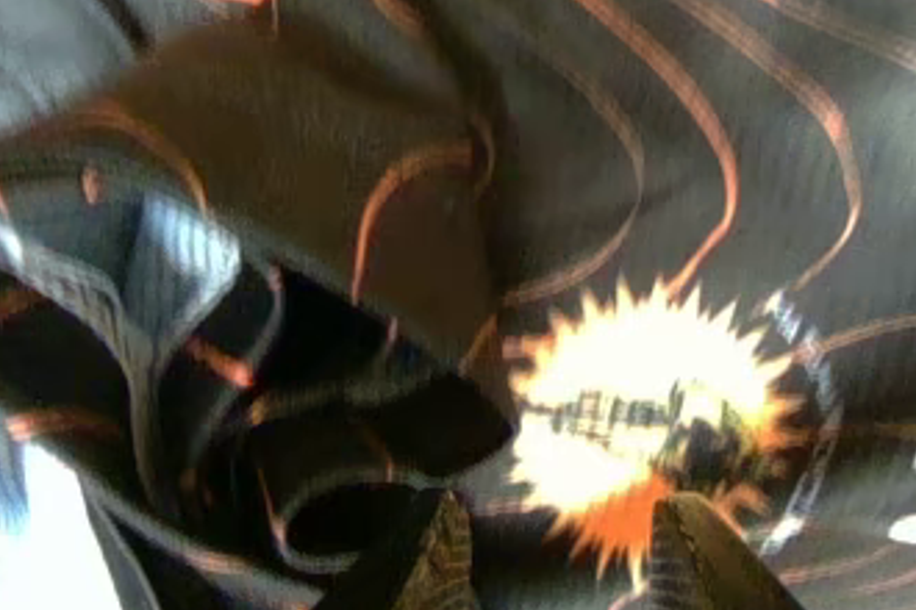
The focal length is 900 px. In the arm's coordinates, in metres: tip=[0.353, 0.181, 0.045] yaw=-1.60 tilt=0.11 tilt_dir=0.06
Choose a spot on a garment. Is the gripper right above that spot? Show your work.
Garment: at (609, 217)
Spot straight below the gripper: (557, 409)
Error right in the image ≈ 0.007 m
Error up in the image ≈ 0.024 m
Image right, in the arm's axes = (cos(yaw), sin(yaw)) = (cos(-1.60), sin(-1.60)) = (-0.029, -1.000)
Image up, in the arm's axes = (-sin(yaw), cos(yaw)) = (1.000, -0.029)
Move = error right * image right + error up * image up = 0.007 * (-0.029, -1.000) + 0.024 * (1.000, -0.029) = (0.024, -0.008) m
Goal = tip + move = (0.353, 0.181) + (0.024, -0.008) = (0.377, 0.173) m
Length of the move = sqrt(0.024^2 + (-0.008)^2) = 0.025 m
Lined up (within 0.02 m)? 0.025 >= 0.02, so no
